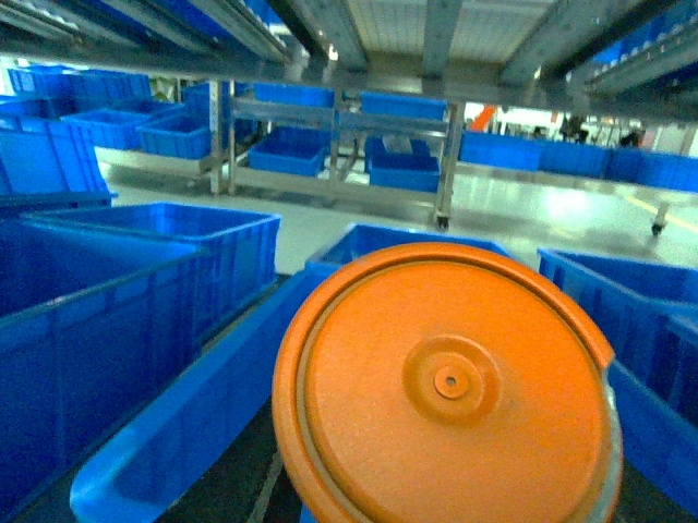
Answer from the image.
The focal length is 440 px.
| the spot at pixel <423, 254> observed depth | 6.9 cm. |
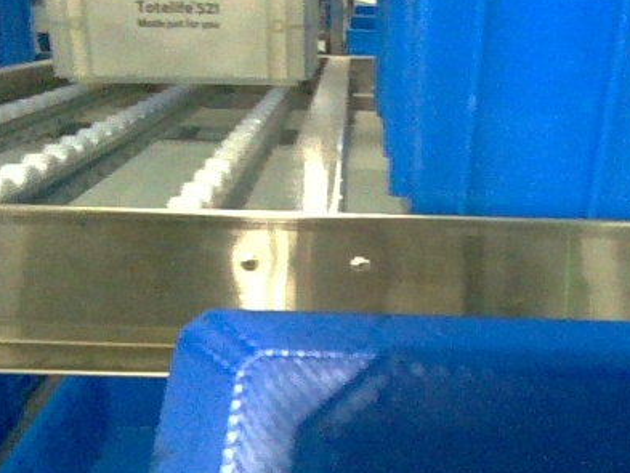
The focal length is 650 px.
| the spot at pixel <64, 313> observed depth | 34.9 cm. |
